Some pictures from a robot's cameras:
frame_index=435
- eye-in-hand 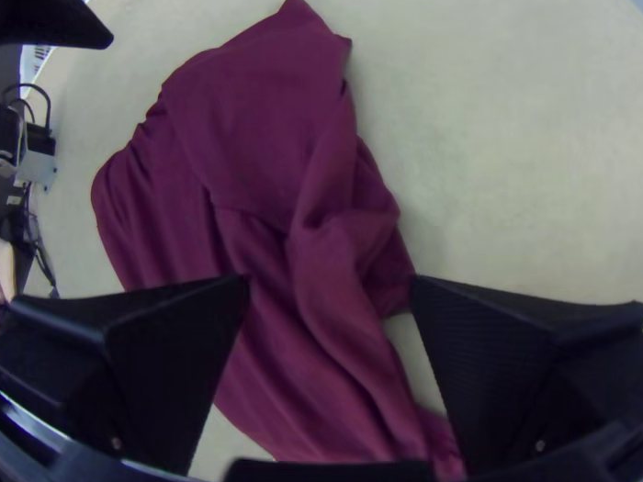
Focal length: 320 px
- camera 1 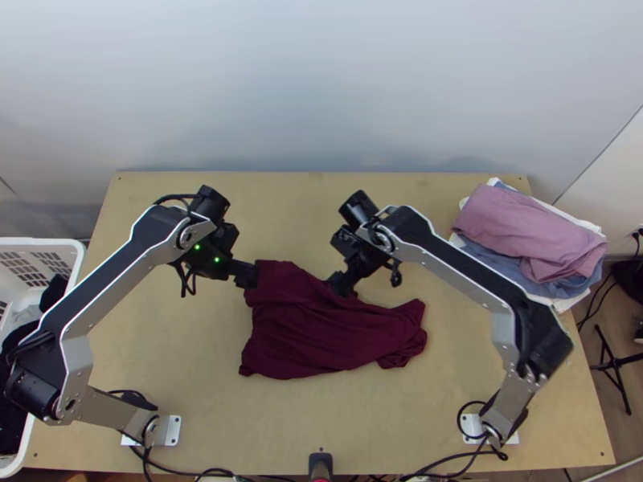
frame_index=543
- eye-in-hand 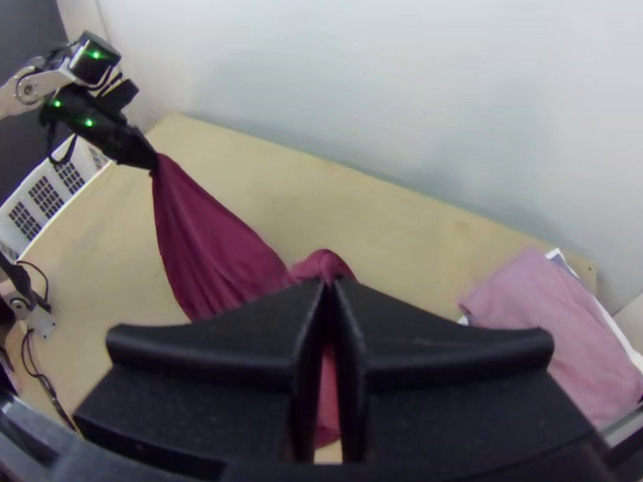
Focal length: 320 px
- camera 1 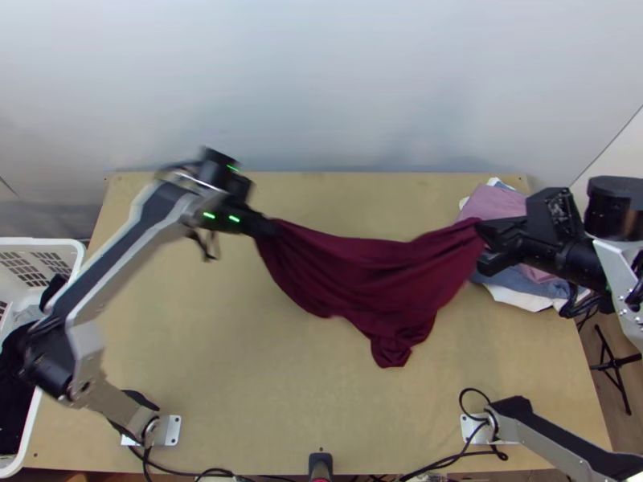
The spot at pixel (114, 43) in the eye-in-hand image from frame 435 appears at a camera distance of 292 millimeters.
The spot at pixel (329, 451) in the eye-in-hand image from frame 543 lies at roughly 348 millimeters from the camera.
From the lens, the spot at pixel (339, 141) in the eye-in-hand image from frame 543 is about 682 millimeters away.
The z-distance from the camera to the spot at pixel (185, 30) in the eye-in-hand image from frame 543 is 630 millimeters.
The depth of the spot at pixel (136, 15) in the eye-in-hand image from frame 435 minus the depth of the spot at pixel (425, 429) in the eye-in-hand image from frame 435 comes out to 98 millimeters.
